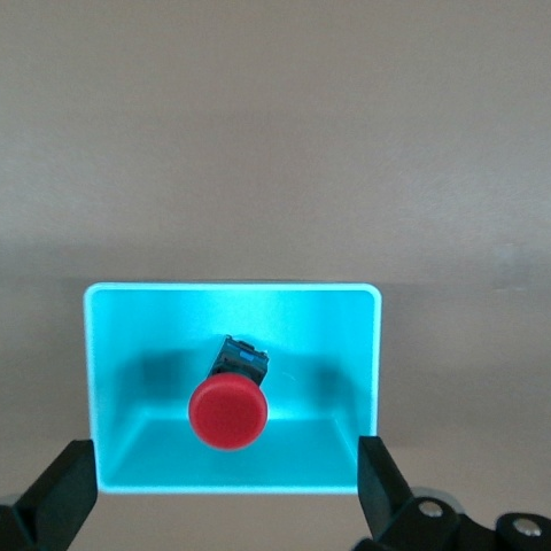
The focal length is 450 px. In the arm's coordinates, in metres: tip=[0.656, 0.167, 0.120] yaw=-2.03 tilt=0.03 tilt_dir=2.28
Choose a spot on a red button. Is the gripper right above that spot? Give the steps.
Red button: pixel (229, 410)
Where the gripper would land: (236, 400)
Error right in the image ≈ -0.003 m
Error up in the image ≈ -0.005 m
Image right, in the arm's axes = (cos(yaw), sin(yaw)) = (cos(-2.03), sin(-2.03)) = (-0.443, -0.896)
Image up, in the arm's axes = (-sin(yaw), cos(yaw)) = (0.896, -0.443)
Move = error right × image right + error up × image up = -0.003 × (-0.443, -0.896) + (-0.005) × (0.896, -0.443) = (-0.003, 0.005) m
New position = tip + move = (0.656, 0.167) + (-0.003, 0.005) = (0.653, 0.172) m
Distance to move = √((-0.003)² + 0.005²) = 0.006 m
Lined up (within 0.02 m)? 0.006 < 0.02, so yes
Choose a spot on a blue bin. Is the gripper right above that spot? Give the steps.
Blue bin: pixel (155, 335)
Where the gripper would land: (236, 400)
Error right in the image ≈ -0.058 m
Error up in the image ≈ 0.011 m
Image right, in the arm's axes = (cos(yaw), sin(yaw)) = (cos(-2.03), sin(-2.03)) = (-0.443, -0.896)
Image up, in the arm's axes = (-sin(yaw), cos(yaw)) = (0.896, -0.443)
Move = error right × image right + error up × image up = -0.058 × (-0.443, -0.896) + 0.011 × (0.896, -0.443) = (0.036, 0.047) m
New position = tip + move = (0.656, 0.167) + (0.036, 0.047) = (0.692, 0.214) m
Distance to move = √(0.036² + 0.047²) = 0.059 m
Lined up (within 0.02 m)? 0.059 ≥ 0.02, so no
